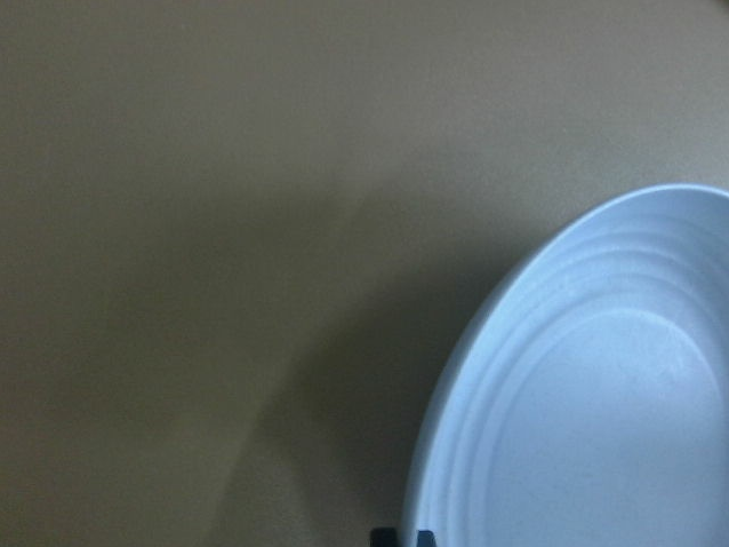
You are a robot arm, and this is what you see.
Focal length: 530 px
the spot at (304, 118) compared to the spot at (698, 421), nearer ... spot at (304, 118)
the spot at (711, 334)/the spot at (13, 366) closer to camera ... spot at (13, 366)
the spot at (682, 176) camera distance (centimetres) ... 24
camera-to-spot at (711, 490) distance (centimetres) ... 22
